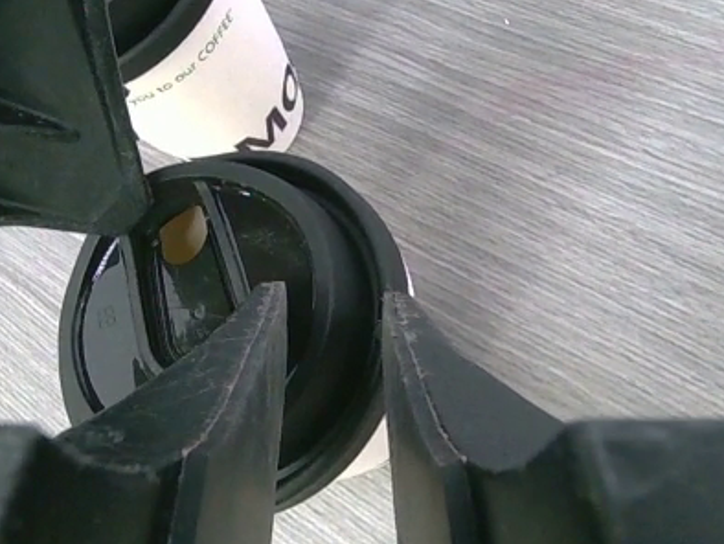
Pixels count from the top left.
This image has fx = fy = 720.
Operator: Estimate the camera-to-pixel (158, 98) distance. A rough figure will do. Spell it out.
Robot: Two hundred thirty-two millimetres
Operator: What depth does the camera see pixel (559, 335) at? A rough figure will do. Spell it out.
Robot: Two hundred fifty-nine millimetres
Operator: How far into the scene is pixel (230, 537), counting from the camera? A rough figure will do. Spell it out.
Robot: Eighty-one millimetres
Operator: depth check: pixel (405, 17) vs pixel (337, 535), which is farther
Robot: Pixel (405, 17)
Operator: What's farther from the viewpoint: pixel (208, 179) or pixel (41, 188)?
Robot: Pixel (208, 179)
